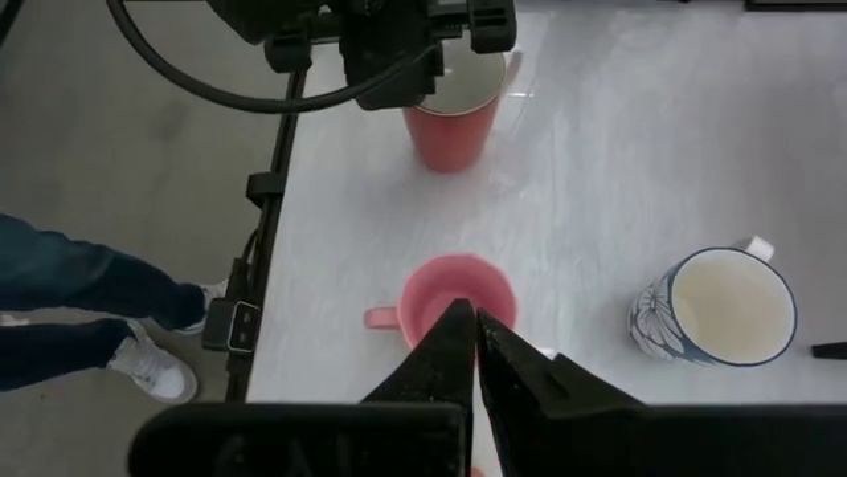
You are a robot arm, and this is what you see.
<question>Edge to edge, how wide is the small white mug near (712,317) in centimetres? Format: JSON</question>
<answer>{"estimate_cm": 7.8}</answer>
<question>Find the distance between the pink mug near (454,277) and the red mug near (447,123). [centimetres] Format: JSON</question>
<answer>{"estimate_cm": 12.7}</answer>
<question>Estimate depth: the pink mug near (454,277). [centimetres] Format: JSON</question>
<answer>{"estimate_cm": 35.9}</answer>
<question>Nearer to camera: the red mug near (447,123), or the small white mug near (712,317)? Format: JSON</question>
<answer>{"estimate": "small white mug"}</answer>
